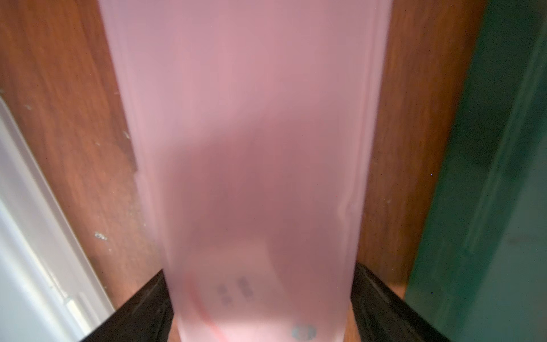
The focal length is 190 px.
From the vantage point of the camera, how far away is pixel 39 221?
0.085 metres

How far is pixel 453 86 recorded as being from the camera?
70 mm

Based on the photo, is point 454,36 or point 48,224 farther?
point 48,224

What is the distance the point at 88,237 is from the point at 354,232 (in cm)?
12.5

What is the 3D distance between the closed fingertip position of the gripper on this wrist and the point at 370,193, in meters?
0.062

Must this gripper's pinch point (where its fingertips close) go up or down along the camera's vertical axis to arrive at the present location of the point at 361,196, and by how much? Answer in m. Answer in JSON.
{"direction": "up", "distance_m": 0.040}

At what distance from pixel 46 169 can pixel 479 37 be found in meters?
0.170

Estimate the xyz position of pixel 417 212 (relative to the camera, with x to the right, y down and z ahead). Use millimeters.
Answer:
(68, 18, 86)

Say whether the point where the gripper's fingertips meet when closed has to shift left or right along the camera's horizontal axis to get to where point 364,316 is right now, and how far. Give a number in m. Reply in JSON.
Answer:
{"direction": "right", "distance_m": 0.042}

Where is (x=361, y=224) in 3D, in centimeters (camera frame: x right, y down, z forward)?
(4.4, 2.4, 8.9)

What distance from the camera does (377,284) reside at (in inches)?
3.02

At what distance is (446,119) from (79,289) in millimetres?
185

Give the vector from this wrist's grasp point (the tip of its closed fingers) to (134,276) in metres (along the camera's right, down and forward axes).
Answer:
(-0.069, 0.001, 0.004)

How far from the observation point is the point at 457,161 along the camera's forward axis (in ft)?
0.241

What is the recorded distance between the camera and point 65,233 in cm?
8.9

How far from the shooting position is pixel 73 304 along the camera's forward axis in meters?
0.103

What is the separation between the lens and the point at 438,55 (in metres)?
0.067

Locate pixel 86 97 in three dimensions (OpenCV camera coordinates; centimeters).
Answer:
(-6.7, -2.5, 7.2)

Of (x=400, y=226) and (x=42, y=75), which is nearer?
(x=42, y=75)

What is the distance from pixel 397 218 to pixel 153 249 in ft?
0.382

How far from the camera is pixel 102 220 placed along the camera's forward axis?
0.089 meters

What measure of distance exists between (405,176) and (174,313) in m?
0.120

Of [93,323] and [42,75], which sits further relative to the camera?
[93,323]

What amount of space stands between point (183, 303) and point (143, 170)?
60 millimetres

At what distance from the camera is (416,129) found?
7.5cm
